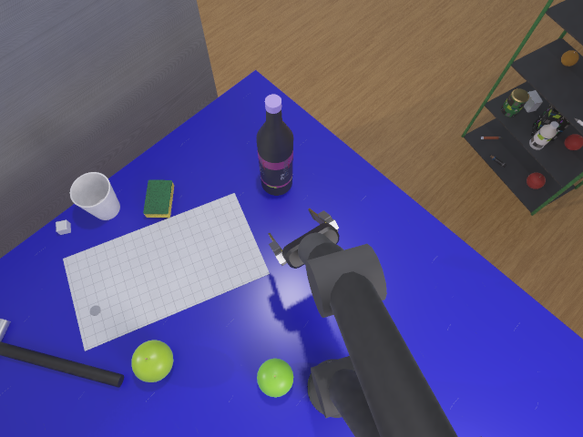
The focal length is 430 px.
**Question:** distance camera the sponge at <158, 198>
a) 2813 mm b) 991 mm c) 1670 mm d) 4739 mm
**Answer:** b) 991 mm

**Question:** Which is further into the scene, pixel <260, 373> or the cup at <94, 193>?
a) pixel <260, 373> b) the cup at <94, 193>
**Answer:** b) the cup at <94, 193>

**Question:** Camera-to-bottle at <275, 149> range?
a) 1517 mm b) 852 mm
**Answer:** b) 852 mm

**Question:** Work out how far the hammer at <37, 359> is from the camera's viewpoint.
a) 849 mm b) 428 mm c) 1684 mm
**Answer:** a) 849 mm

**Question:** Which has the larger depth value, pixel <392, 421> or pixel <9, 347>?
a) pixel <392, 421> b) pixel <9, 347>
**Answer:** b) pixel <9, 347>

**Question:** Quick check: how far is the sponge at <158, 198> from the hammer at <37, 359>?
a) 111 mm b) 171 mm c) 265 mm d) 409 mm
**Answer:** d) 409 mm

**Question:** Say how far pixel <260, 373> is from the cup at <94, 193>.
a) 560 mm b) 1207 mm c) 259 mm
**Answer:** a) 560 mm

